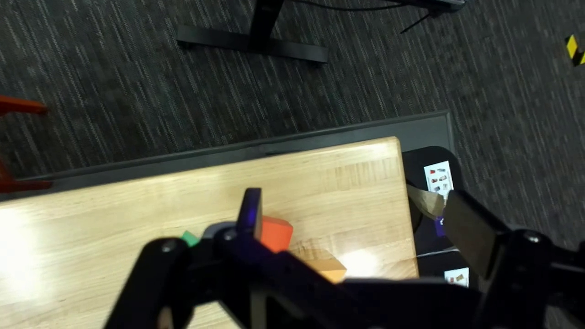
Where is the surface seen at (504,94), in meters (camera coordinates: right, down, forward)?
(1.006, -0.335, 1.594)

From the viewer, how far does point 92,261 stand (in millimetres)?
362

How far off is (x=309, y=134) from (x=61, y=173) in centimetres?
97.5

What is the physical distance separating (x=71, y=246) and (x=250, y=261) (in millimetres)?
350

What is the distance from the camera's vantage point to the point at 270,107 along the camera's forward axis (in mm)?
1404

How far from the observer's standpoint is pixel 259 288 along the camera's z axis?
0.092 meters

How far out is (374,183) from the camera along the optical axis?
1.387ft

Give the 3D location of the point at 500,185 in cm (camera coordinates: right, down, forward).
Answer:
(99.9, 9.9, 161.0)

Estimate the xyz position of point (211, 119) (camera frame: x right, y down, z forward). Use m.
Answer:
(-0.330, -0.186, 1.361)

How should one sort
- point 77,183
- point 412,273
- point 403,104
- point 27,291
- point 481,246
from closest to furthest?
1. point 481,246
2. point 27,291
3. point 412,273
4. point 77,183
5. point 403,104

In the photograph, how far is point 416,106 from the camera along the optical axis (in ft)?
4.991

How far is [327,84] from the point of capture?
56.79 inches

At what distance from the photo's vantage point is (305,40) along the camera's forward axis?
4.636 ft

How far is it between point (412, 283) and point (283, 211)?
310 mm

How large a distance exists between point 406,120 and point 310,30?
22.92 inches

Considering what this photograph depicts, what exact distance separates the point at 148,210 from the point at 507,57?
1789 millimetres

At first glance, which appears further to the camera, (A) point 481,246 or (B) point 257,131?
(B) point 257,131

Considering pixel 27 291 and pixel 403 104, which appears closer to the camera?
pixel 27 291

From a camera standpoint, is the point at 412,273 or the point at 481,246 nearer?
the point at 481,246

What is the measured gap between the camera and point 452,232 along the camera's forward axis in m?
0.155

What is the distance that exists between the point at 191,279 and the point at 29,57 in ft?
4.941

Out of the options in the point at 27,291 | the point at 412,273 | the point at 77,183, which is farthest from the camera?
the point at 77,183

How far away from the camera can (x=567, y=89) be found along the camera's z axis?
5.416ft
